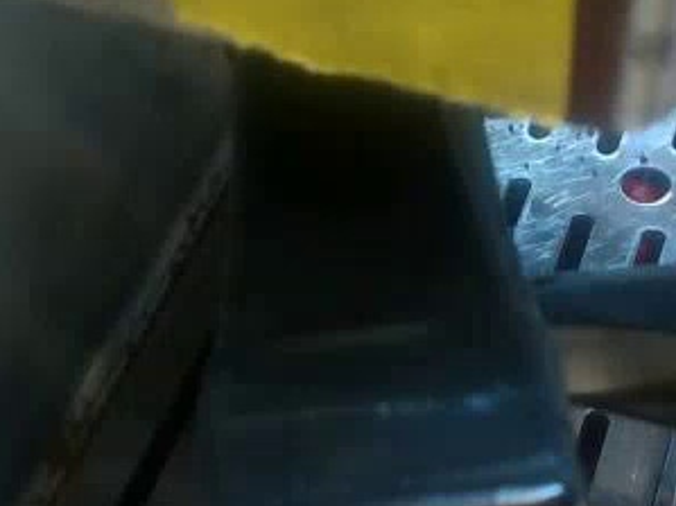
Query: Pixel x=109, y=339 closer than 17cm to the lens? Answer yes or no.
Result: no
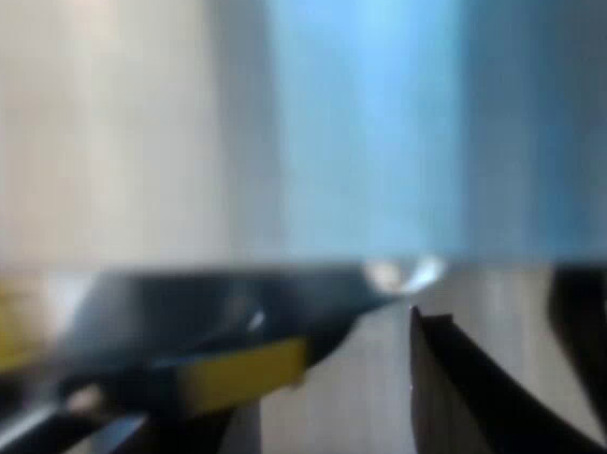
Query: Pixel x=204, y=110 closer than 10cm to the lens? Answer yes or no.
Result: no
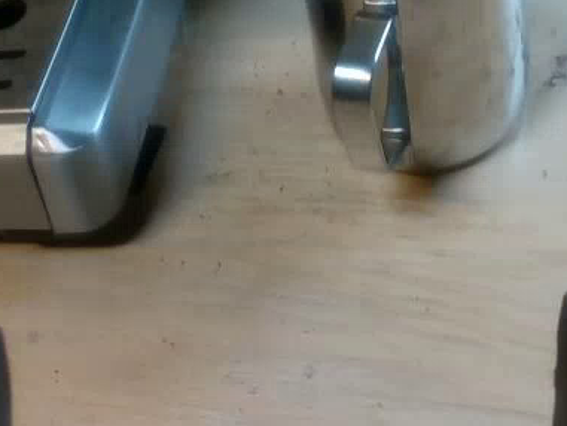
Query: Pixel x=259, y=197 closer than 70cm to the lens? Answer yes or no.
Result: yes
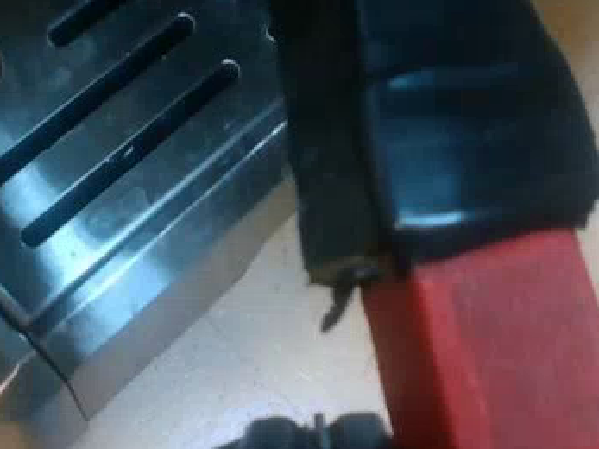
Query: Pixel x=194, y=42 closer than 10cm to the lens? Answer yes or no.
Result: no
